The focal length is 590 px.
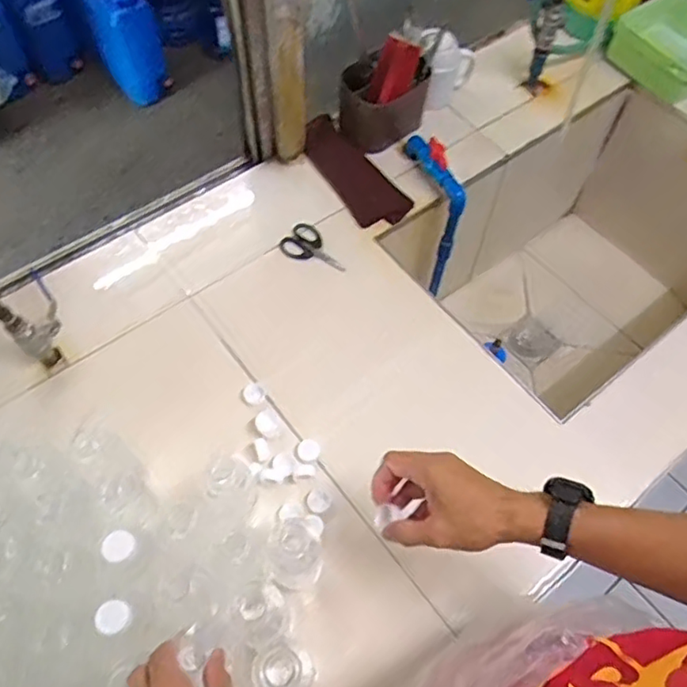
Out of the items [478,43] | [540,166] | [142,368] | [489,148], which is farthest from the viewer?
[540,166]

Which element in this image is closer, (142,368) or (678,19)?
(142,368)

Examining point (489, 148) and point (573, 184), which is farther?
point (573, 184)

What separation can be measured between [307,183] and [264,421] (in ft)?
1.417

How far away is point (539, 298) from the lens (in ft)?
4.472

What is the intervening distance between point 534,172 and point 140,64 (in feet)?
5.988

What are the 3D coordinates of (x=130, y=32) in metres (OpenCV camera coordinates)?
(-0.856, -1.246, 2.371)

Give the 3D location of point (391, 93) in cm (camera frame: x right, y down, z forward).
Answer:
(7.7, -40.0, 94.7)

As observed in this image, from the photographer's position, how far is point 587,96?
50.92 inches

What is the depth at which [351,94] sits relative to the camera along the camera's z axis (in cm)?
99.0

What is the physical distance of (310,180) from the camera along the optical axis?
99.6 centimetres

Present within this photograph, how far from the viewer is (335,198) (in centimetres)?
97.9

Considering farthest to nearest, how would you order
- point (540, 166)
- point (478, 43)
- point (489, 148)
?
point (540, 166) → point (478, 43) → point (489, 148)

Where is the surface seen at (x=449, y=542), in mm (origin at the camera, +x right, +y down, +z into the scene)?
(92, 174, 517)

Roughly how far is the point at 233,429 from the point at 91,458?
21.7cm

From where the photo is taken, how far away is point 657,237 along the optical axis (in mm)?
1400

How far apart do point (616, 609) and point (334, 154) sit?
856 millimetres

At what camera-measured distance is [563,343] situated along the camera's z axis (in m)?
1.327

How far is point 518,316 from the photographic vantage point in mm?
1365

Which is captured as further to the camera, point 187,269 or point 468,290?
point 468,290

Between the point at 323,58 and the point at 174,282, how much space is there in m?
0.447

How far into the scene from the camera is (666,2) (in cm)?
115.8

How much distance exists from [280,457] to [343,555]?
0.461 ft
